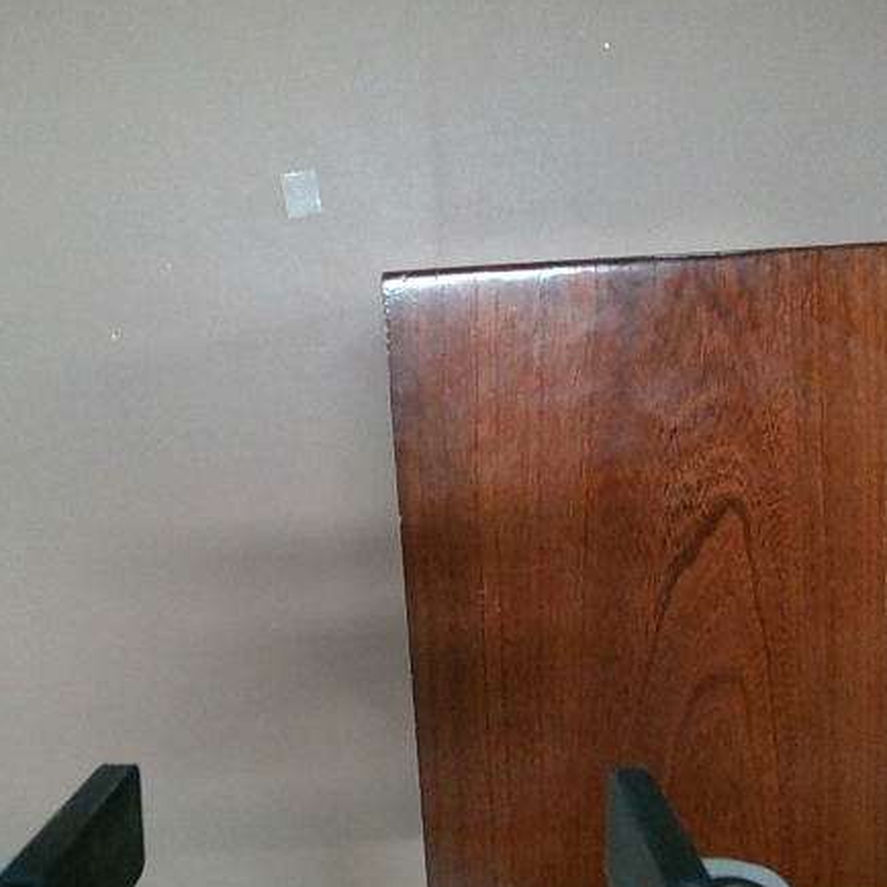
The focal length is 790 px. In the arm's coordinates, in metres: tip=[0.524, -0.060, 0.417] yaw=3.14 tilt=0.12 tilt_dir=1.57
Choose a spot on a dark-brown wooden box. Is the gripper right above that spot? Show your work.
Dark-brown wooden box: at (667, 454)
Going straight down, the gripper lands at: (403, 531)
Error right in the picture: about 0.124 m
Error up in the picture: about 0.033 m
Picture right, in the arm's axes = (cos(yaw), sin(yaw)) = (cos(3.14), sin(3.14)) = (-1.000, 0.002)
Picture up, in the arm's axes = (-sin(yaw), cos(yaw)) = (-0.002, -1.000)
Move = error right * picture right + error up * picture up = 0.124 * (-1.000, 0.002) + 0.033 * (-0.002, -1.000) = (-0.124, -0.033) m
New position = tip + move = (0.524, -0.060) + (-0.124, -0.033) = (0.400, -0.093) m
Distance to move = sqrt((-0.124)^2 + (-0.033)^2) = 0.128 m
Lined up (within 0.02 m)? 0.128 >= 0.02, so no
